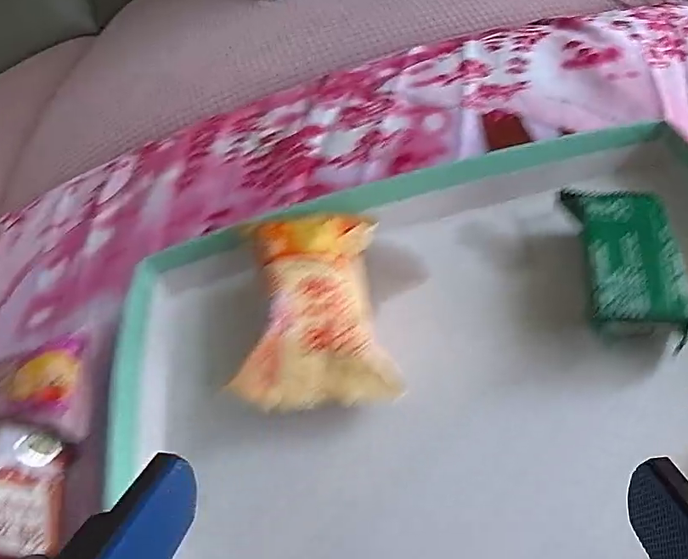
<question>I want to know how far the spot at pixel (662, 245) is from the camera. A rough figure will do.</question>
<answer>Approximately 19cm.</answer>
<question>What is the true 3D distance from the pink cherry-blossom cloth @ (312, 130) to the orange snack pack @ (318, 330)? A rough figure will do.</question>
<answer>Approximately 19cm.</answer>
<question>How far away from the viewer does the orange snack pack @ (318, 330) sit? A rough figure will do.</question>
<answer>Approximately 19cm.</answer>
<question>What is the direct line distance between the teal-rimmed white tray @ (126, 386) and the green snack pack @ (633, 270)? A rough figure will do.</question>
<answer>Approximately 22cm.</answer>
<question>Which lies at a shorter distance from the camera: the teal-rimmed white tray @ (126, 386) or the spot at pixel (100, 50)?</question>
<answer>The teal-rimmed white tray @ (126, 386).</answer>
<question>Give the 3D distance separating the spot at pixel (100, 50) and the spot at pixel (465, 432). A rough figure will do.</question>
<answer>Approximately 69cm.</answer>
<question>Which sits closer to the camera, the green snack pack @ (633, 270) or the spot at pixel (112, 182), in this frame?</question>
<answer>The green snack pack @ (633, 270).</answer>
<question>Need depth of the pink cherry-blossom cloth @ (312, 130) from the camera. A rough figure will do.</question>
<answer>Approximately 34cm.</answer>
